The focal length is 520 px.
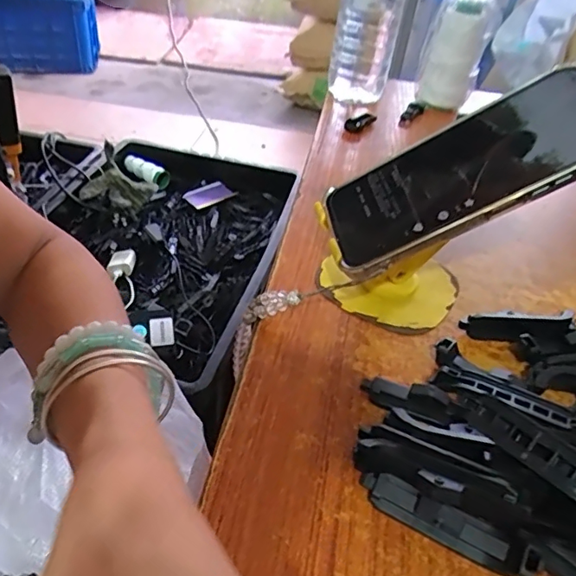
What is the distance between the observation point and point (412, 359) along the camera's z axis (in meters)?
0.331

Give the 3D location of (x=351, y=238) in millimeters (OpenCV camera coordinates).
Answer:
(38, -31, 322)

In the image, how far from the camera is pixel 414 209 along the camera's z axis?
0.314 meters

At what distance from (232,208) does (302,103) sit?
46.13 inches

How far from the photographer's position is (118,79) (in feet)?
7.182

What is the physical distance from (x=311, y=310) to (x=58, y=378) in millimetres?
178

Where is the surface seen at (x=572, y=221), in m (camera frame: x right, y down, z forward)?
(0.242, -0.057, 0.472)

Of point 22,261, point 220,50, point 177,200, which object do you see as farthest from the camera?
point 220,50

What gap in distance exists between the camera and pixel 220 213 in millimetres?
1012

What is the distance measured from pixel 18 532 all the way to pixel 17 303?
17.1cm

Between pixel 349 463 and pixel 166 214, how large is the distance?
824 millimetres

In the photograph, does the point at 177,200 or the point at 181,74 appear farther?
the point at 181,74

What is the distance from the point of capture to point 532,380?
1.031 ft

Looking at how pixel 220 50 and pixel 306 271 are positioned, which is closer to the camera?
pixel 306 271

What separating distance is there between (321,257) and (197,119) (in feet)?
5.439

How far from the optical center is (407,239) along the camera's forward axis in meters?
0.303

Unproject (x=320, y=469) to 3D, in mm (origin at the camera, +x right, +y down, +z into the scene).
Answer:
(15, 91, 267)

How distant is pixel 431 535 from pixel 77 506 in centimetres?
16.8

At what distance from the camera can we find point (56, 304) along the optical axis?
267mm

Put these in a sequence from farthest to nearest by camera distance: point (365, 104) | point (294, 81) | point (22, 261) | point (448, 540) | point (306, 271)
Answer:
1. point (294, 81)
2. point (365, 104)
3. point (306, 271)
4. point (22, 261)
5. point (448, 540)

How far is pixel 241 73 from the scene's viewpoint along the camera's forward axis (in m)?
2.394

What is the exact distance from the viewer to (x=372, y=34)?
572mm
